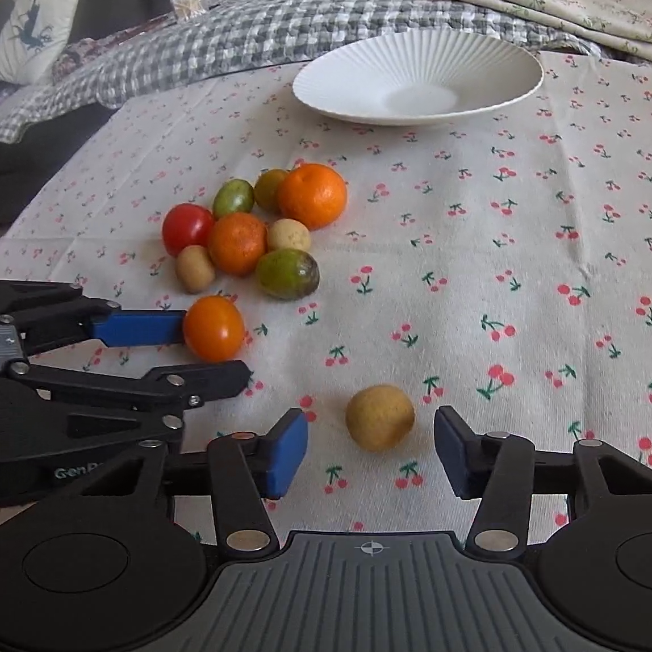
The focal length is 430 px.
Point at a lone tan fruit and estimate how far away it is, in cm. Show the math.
Pixel: (380, 416)
Edge pixels: (351, 437), (408, 395)
Apparent size = sqrt((408 - 351)^2 + (437 - 395)^2) = 71 px
True size ≈ 2.8 cm
Distance = focal length * true size / apparent size = 430 * 2.8 / 71 = 17.0 cm
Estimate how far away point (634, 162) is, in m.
0.26
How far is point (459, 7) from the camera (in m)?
0.40
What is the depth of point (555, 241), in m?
0.22
